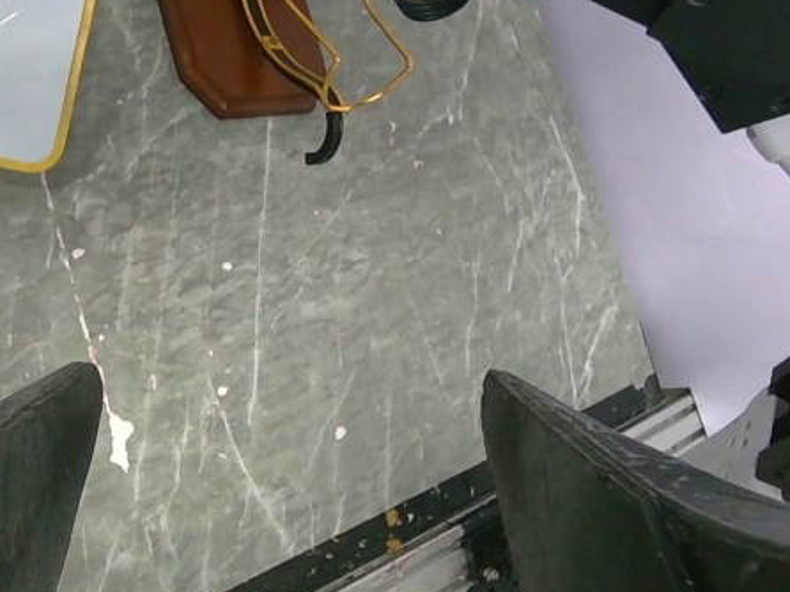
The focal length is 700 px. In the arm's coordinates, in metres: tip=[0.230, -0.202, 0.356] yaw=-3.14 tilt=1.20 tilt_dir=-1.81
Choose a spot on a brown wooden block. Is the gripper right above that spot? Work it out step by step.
Brown wooden block: pixel (224, 68)
Where the gripper would land: (17, 445)
Error right in the picture ~ 0.119 m
Error up in the picture ~ 0.292 m
Picture right, in the arm's axes = (cos(yaw), sin(yaw)) = (cos(-3.14), sin(-3.14)) = (-1.000, -0.002)
Picture up, in the arm's axes = (-sin(yaw), cos(yaw)) = (0.002, -1.000)
Move = error right * picture right + error up * picture up = 0.119 * (-1.000, -0.002) + 0.292 * (0.002, -1.000) = (-0.118, -0.292) m
New position = tip + move = (0.230, -0.202) + (-0.118, -0.292) = (0.112, -0.494) m
Length of the move = sqrt((-0.118)**2 + (-0.292)**2) = 0.315 m
Lined up (within 0.02 m)? 0.315 >= 0.02, so no
